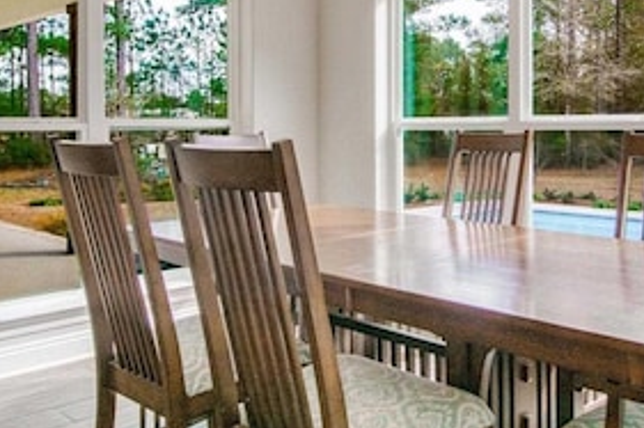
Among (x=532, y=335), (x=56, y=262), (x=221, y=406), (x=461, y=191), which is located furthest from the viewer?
(x=56, y=262)

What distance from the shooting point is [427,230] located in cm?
243

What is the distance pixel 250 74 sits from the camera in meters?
4.26

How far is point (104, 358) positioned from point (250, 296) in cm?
92

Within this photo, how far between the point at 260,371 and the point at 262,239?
325 millimetres

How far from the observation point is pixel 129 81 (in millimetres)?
3891

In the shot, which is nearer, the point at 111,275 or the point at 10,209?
the point at 111,275

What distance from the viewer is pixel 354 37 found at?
4.33 m

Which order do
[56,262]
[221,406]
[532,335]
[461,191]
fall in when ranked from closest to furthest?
[532,335]
[221,406]
[461,191]
[56,262]

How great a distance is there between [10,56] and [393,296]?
2.72 m

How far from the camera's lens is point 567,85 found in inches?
133

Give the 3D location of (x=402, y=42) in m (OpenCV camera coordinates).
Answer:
(0.50, -1.06, 4.24)

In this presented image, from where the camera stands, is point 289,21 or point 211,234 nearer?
point 211,234

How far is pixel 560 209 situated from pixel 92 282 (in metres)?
2.30

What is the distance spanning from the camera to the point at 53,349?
11.9ft

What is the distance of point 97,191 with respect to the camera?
198cm

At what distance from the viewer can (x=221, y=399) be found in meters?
1.75

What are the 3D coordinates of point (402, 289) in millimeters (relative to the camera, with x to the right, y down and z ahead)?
(184, 167, 1569)

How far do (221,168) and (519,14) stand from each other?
2619mm

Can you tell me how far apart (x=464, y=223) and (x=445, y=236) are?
315 millimetres

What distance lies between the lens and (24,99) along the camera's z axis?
11.7ft

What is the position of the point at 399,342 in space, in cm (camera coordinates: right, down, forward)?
(26, 41, 226)
